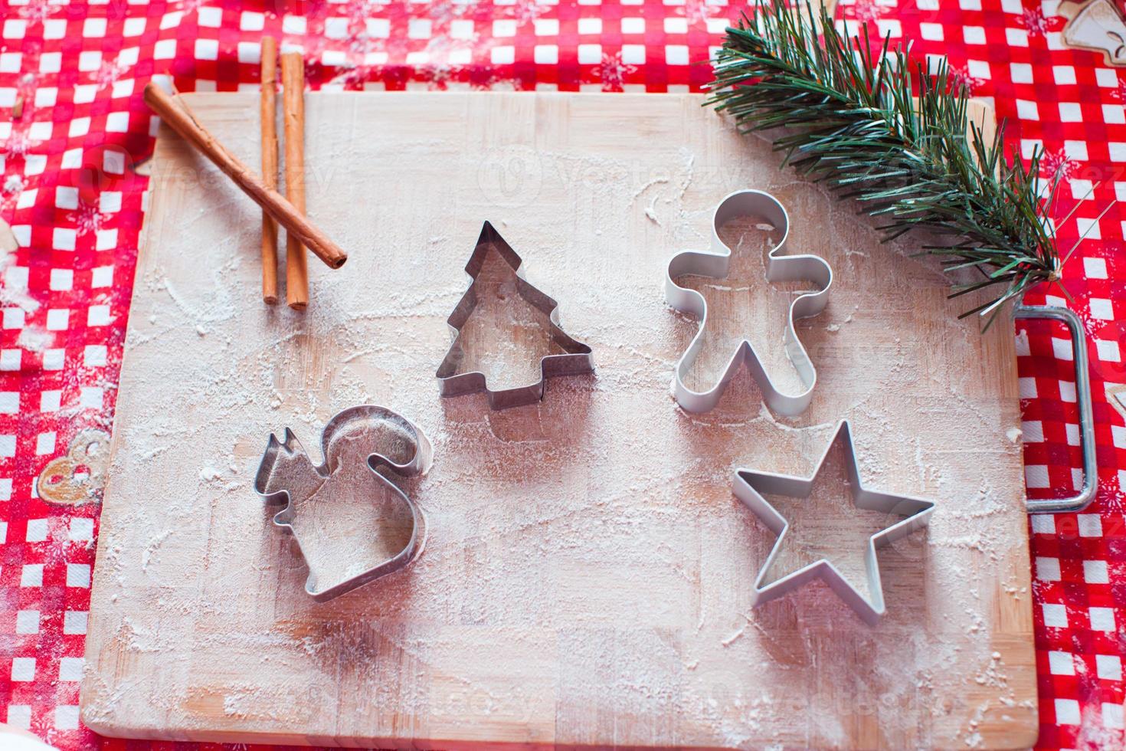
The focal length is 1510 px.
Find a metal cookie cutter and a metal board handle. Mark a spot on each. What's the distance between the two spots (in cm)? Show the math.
Metal cookie cutter: at (773, 273), depth ≈ 45.3 cm
Metal board handle: at (1082, 411), depth ≈ 44.6 cm
Gap in the image plane ≈ 10.0 cm
Depth gap = 45.3 − 44.6 = 0.7 cm
Total distance = √(gap in the image plane² + depth gap²) = √(10.0² + 0.7²) = 10.0 cm
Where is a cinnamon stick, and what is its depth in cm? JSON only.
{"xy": [270, 169], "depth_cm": 47.5}
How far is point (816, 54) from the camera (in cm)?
45.6
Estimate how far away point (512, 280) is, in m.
0.46
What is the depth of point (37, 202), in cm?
49.7
